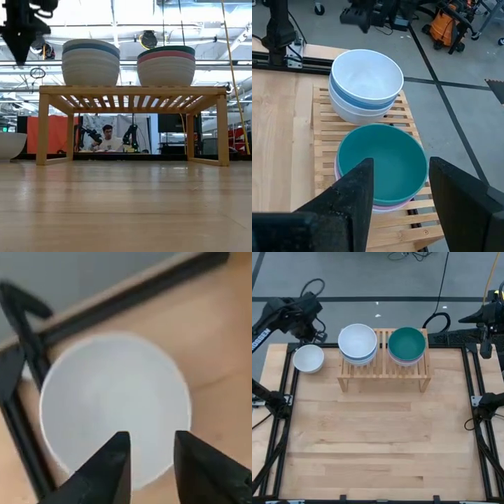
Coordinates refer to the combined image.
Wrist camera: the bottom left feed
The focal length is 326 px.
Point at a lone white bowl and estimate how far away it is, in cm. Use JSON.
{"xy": [116, 407], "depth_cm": 36.6}
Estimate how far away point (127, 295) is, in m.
0.376
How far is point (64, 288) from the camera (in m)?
1.273
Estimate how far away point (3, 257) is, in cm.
131.7
